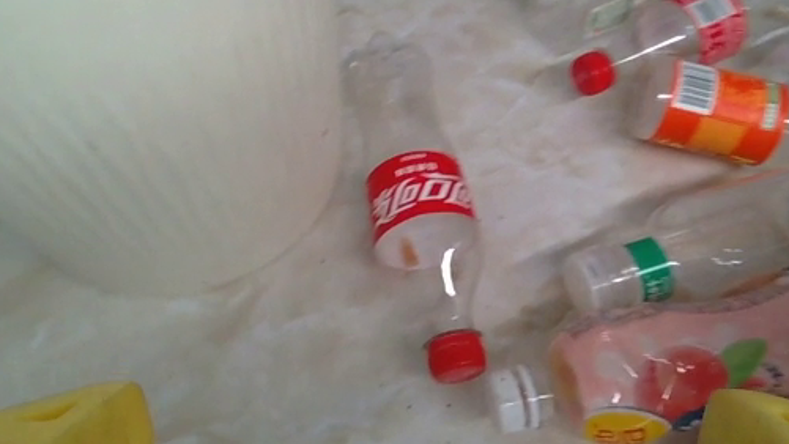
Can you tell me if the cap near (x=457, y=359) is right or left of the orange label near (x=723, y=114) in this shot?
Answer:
left
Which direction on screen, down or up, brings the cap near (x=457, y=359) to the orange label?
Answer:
up
